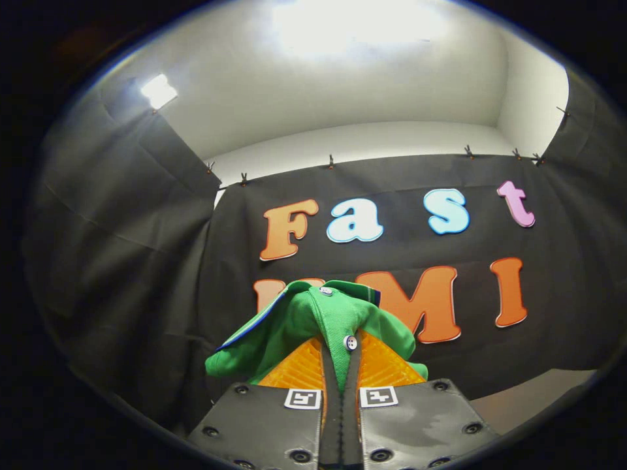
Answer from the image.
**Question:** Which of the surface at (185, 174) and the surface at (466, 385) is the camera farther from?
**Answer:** the surface at (185, 174)

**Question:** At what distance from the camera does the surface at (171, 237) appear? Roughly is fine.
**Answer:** 82 cm

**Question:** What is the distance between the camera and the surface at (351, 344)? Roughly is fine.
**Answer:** 11 cm

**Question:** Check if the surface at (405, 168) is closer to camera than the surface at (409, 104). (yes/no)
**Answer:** yes

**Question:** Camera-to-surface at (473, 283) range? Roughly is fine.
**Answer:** 65 cm

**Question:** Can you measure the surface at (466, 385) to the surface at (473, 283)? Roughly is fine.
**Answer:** 49 cm

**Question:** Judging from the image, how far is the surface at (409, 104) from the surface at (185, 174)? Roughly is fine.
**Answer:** 237 cm

